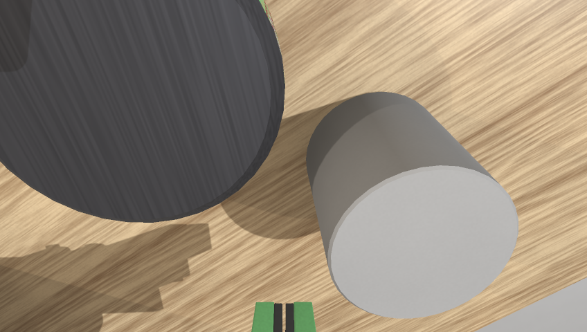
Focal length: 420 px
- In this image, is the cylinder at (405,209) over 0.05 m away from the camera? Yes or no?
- yes
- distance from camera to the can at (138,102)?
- 0.110 m
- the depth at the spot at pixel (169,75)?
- 0.107 m
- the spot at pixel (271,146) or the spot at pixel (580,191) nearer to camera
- the spot at pixel (271,146)
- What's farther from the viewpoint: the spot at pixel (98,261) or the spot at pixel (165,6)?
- the spot at pixel (98,261)
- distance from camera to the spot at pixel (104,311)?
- 0.190 m
